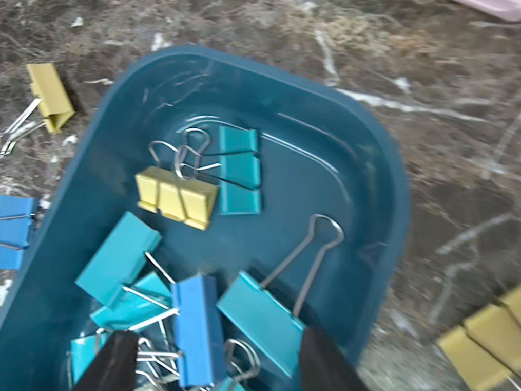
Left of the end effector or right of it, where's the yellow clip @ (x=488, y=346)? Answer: right
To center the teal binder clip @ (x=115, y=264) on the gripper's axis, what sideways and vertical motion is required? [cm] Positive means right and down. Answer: -6.2, 6.5
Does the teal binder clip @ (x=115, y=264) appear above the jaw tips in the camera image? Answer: yes
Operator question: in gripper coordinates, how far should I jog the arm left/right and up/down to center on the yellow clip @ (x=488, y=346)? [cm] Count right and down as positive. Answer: 13.2, 6.3
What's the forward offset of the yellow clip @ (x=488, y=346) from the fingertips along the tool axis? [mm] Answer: 48
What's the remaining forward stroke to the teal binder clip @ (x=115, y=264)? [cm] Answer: 10.0
